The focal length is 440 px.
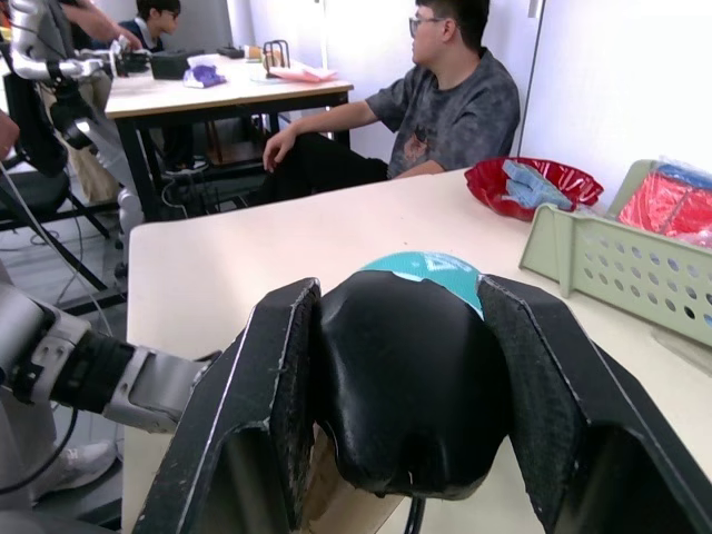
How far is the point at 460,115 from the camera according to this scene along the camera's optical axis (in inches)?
42.85

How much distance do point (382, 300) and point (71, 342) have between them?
334 mm

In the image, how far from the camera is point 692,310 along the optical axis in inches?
17.44

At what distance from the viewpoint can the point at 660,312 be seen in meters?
0.468

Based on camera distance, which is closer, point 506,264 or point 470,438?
point 470,438

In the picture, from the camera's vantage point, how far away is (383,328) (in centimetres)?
7.7

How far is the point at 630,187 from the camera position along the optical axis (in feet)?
2.140

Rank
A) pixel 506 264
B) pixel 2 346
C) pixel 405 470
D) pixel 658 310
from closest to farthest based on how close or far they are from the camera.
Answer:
pixel 405 470 → pixel 2 346 → pixel 658 310 → pixel 506 264

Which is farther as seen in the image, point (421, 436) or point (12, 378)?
point (12, 378)

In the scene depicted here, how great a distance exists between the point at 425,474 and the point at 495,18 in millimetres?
1182

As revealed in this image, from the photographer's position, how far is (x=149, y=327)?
51.6 centimetres

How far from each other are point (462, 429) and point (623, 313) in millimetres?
549

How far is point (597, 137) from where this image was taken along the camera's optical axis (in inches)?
31.29

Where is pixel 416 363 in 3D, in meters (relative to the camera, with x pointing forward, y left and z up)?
(0.073, -0.010, -0.017)

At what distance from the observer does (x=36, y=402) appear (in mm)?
322

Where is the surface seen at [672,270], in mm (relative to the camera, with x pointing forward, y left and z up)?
(448, -336, -8)

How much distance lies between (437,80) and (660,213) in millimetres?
778
